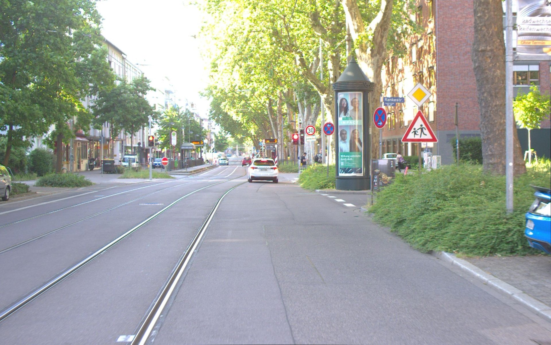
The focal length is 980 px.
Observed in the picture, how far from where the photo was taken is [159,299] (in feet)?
34.2

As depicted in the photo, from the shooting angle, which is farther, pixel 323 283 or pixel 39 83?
pixel 39 83

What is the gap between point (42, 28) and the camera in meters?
45.4

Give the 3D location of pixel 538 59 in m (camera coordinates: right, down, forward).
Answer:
(3.98, -1.64, 14.79)

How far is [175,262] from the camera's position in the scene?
547 inches

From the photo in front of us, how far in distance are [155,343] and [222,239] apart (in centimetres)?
978

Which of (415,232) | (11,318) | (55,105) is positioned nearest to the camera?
(11,318)

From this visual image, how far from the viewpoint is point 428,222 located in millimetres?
16776

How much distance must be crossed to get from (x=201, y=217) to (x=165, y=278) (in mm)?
11777

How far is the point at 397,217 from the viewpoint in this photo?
65.7 ft

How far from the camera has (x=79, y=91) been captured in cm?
5689

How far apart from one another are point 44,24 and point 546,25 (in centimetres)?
3413

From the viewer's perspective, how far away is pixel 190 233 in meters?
19.1

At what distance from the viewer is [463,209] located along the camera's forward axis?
15.9 meters

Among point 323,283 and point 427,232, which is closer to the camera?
point 323,283

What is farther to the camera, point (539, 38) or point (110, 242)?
point (110, 242)

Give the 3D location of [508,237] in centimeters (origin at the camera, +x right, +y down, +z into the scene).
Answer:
(347, 101, 1454)

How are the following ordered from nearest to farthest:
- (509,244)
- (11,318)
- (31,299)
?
(11,318), (31,299), (509,244)

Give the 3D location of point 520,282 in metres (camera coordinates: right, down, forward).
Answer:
(3.06, 1.39, 12.20)

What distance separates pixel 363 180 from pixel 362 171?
1.15 ft

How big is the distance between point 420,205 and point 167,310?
340 inches

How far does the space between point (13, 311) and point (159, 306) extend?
1433 millimetres

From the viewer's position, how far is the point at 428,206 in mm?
17319
